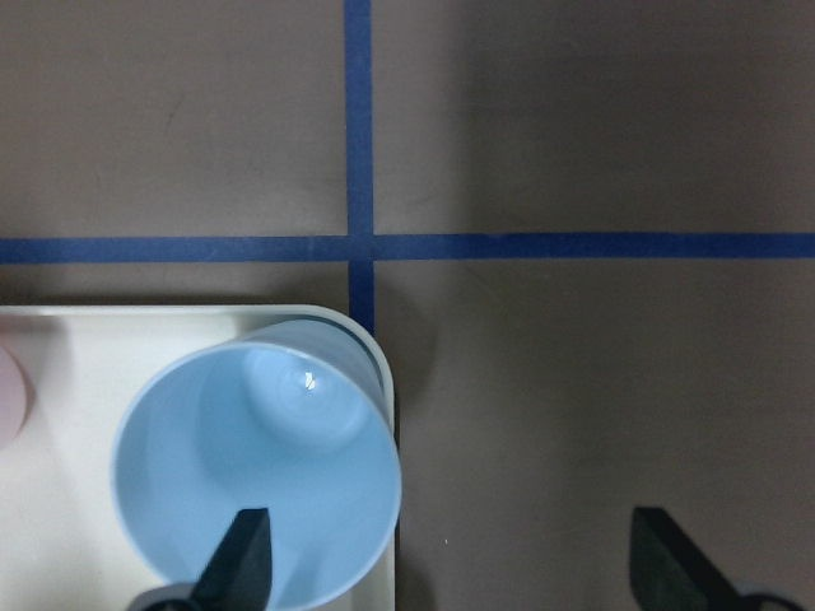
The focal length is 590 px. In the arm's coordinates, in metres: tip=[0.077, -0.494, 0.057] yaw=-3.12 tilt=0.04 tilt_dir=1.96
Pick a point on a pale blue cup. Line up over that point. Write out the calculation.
Pale blue cup: pixel (268, 419)
Spot straight below the gripper: (439, 418)
Offset right in the image ≈ -0.069 m
Offset up in the image ≈ 0.003 m
Image right, in the arm's axes = (cos(yaw), sin(yaw)) = (cos(-3.12), sin(-3.12)) = (-1.000, -0.022)
Image up, in the arm's axes = (-sin(yaw), cos(yaw)) = (0.022, -1.000)
Move = offset right × image right + offset up × image up = -0.069 × (-1.000, -0.022) + 0.003 × (0.022, -1.000) = (0.069, -0.001) m
New position = tip + move = (0.077, -0.494) + (0.069, -0.001) = (0.146, -0.495) m
Length of the move = √(0.069² + (-0.001)²) = 0.069 m
Lined up to begin with (within 0.02 m)? 0.069 ≥ 0.02, so no
